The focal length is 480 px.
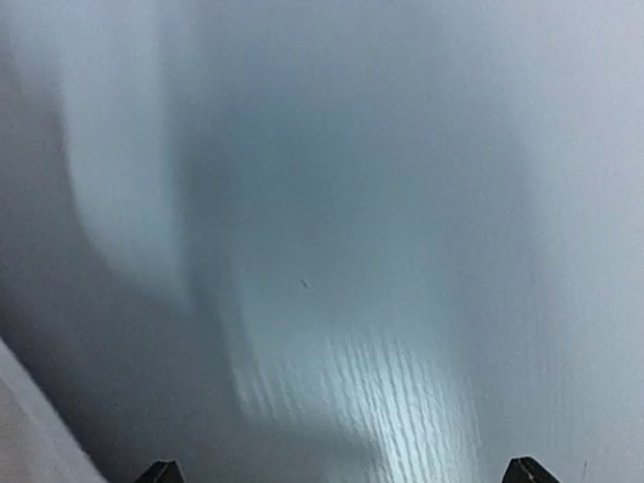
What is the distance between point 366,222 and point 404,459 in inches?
4.00

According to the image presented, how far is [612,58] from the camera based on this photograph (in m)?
0.17

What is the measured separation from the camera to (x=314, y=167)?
0.601ft

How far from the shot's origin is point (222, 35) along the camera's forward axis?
7.14 inches

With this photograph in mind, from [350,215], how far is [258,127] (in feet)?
0.16

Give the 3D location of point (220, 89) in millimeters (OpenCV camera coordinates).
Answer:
(-40, -60, 183)

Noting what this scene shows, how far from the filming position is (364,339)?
0.611 ft

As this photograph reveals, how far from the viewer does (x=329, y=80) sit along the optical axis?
0.591 feet

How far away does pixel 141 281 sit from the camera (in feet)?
0.62

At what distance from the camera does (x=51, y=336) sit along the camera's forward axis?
7.62 inches

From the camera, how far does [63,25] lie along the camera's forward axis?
18.5 cm

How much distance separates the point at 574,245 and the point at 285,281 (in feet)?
0.38

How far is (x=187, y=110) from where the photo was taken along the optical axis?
184mm

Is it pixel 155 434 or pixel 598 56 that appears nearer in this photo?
pixel 598 56

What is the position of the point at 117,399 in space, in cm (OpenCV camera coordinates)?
(-9.1, 7.0, 19.4)

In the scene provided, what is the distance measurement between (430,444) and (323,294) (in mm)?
78

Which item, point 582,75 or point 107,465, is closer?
point 582,75

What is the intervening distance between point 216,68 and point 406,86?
75 mm

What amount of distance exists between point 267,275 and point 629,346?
0.16m

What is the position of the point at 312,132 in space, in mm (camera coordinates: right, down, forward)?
(-4, -42, 182)
